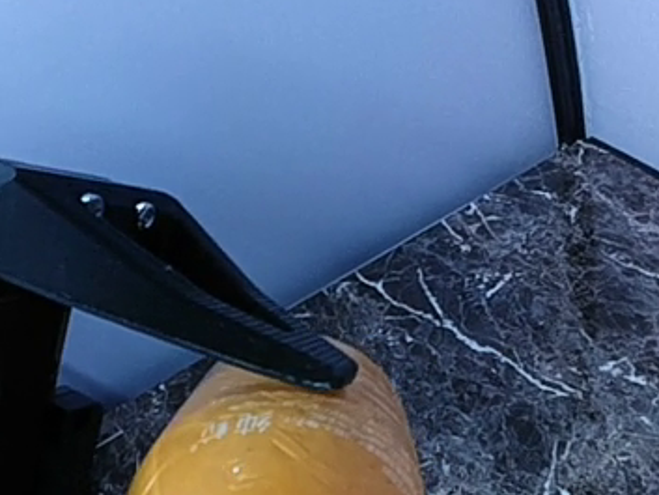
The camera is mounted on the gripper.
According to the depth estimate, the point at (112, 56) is 540 millimetres from the camera.
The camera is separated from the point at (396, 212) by 762 millimetres.
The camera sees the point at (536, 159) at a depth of 834 millimetres.
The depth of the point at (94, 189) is 138 millimetres.
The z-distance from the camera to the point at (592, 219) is 658 millimetres.
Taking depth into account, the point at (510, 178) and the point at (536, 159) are 50 millimetres apart.
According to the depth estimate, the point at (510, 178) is 825 millimetres from the camera.
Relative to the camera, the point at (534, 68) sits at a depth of 764 millimetres.
